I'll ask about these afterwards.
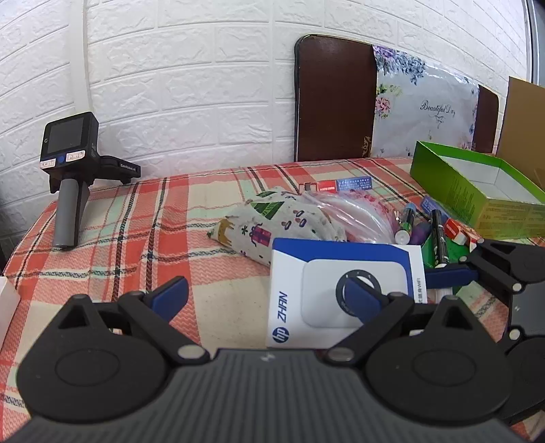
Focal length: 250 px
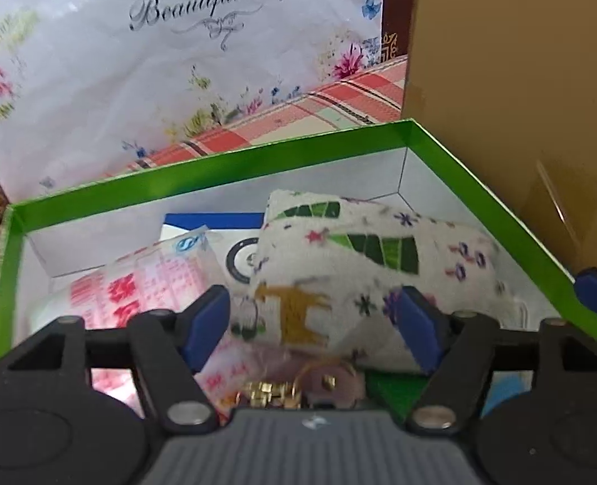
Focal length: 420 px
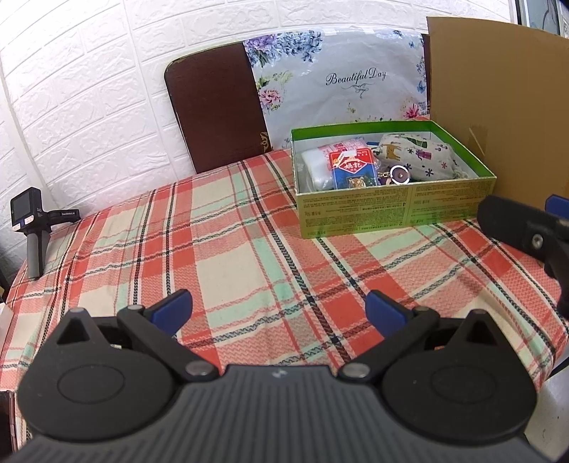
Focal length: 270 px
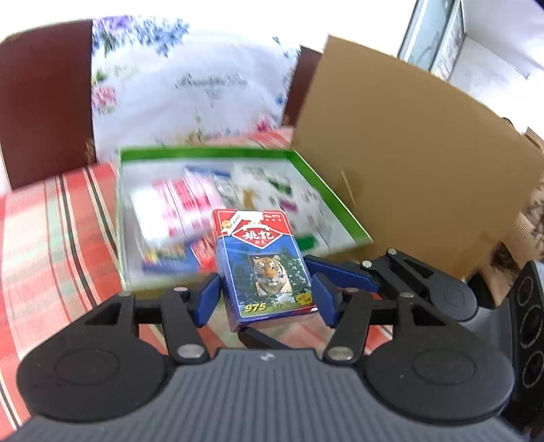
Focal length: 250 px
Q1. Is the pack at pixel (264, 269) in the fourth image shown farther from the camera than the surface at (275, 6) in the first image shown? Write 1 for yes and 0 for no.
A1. 0

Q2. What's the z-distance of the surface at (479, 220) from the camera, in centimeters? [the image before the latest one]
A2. 9.5

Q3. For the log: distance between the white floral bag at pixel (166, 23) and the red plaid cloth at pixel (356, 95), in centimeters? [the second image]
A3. 22.1

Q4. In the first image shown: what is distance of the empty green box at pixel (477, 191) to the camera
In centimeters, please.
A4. 24.1

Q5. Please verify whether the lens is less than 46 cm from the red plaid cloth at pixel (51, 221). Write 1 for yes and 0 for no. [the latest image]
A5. 1

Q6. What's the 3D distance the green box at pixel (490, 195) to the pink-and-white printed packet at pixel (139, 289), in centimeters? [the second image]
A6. 19.5

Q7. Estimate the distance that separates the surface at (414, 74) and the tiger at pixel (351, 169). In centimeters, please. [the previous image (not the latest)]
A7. 48.0

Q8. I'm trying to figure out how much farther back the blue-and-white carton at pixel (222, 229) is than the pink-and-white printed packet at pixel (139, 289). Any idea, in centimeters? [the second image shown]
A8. 6.8

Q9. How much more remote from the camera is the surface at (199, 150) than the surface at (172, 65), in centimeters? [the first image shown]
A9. 9.3

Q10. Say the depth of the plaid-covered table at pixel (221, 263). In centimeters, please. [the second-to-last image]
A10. 32.6

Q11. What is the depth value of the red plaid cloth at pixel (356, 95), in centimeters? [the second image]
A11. 43.9

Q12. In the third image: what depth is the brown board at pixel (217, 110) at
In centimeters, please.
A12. 49.0

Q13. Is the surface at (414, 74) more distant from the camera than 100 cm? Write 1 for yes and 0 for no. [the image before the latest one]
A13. 0

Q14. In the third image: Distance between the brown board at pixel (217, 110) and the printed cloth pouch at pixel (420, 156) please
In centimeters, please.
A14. 38.7

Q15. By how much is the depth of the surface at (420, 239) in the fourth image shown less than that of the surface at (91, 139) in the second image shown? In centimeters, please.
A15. 6.4

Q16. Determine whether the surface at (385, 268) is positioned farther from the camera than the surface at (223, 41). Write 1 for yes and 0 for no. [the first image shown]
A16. 0

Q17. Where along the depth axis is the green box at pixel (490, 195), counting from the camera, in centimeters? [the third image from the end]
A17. 22.4

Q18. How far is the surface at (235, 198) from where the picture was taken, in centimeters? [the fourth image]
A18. 27.6

